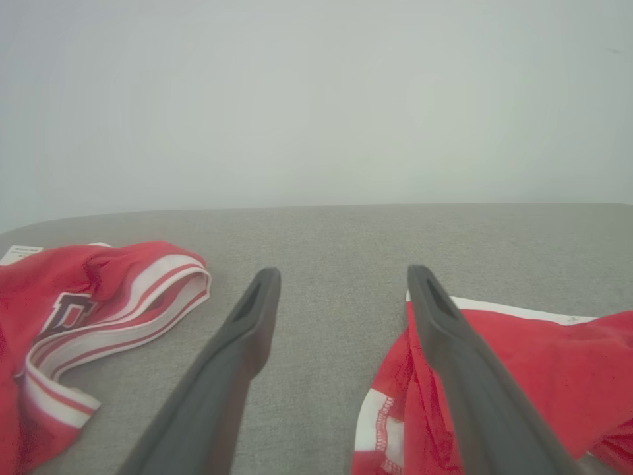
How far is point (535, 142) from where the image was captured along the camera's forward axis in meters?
0.59

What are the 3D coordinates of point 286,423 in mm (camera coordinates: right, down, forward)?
(-18, 115, 195)

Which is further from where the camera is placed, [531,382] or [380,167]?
[380,167]

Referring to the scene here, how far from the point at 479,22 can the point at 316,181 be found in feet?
1.19

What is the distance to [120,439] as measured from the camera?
0.19 meters

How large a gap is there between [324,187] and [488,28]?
37.0 cm

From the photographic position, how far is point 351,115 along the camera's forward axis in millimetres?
546

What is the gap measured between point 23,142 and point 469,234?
667 mm

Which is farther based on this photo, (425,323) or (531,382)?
(531,382)

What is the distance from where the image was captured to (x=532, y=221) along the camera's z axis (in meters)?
0.43

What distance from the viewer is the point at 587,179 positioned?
635 mm

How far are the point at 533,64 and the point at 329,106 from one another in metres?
0.36

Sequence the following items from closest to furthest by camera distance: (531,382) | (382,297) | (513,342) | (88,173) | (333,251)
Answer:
(531,382), (513,342), (382,297), (333,251), (88,173)

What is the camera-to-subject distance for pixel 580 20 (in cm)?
48.6

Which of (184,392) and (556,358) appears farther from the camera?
(556,358)

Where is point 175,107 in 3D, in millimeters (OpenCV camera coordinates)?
(-212, -195, 518)

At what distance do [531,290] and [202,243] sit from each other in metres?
0.34

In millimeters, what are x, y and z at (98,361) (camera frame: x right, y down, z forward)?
(-150, 86, 230)

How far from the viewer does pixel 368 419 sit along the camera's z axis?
0.19 metres

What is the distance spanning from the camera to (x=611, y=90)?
0.54 m

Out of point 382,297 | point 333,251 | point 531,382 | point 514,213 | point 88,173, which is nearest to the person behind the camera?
point 531,382

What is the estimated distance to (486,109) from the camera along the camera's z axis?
553 millimetres

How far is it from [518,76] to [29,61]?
2.425ft
